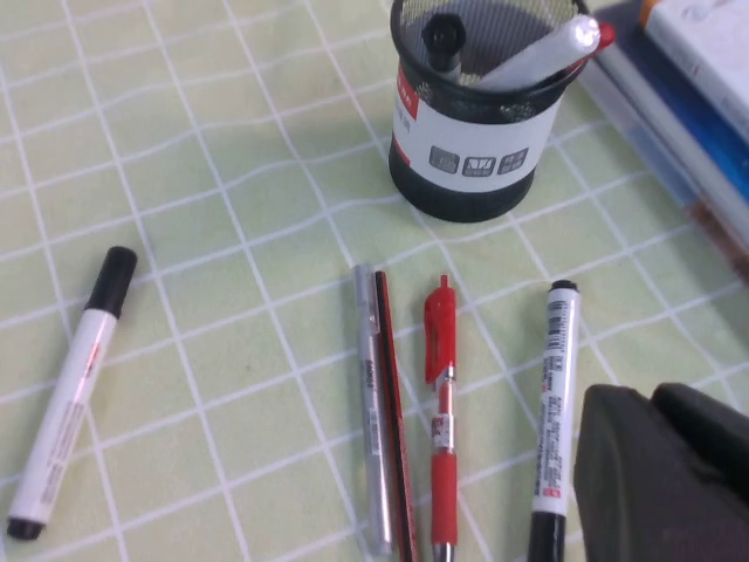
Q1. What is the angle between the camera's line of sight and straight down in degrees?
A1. 29°

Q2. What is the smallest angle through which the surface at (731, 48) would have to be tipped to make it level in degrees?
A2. 4°

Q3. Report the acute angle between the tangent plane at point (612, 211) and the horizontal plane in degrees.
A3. 0°

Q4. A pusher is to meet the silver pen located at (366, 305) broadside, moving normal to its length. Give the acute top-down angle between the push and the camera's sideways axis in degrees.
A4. 6°

